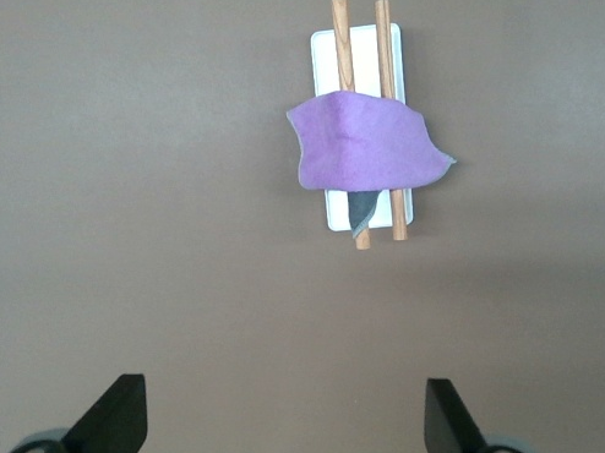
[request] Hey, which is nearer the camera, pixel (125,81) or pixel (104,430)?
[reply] pixel (104,430)
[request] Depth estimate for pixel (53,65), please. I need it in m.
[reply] 0.603 m
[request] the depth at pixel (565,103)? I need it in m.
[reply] 0.554 m
